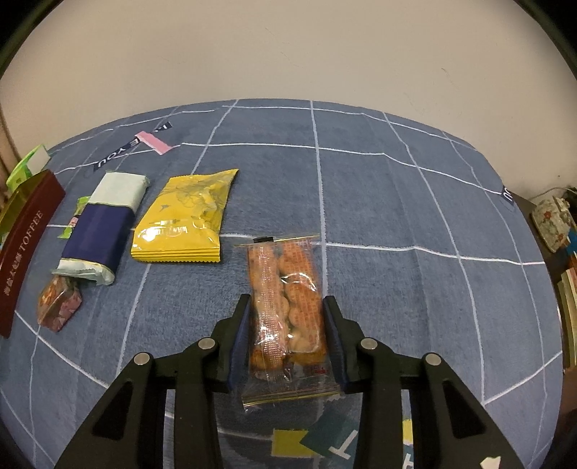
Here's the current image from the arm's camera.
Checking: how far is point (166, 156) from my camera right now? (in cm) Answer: 21.7
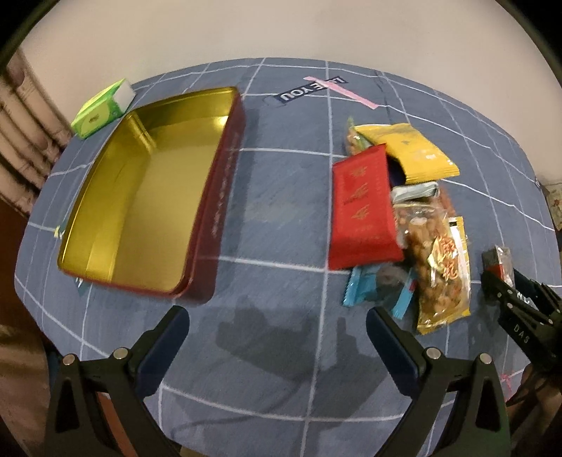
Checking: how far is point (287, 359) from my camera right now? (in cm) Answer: 14.7
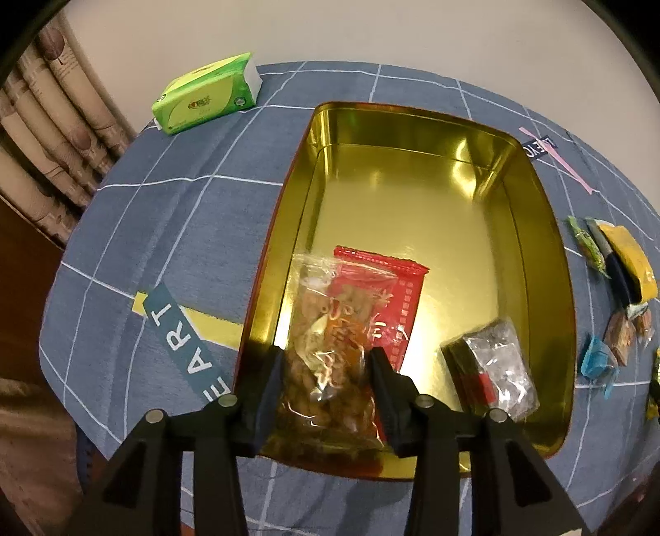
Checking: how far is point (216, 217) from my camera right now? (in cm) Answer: 18.8
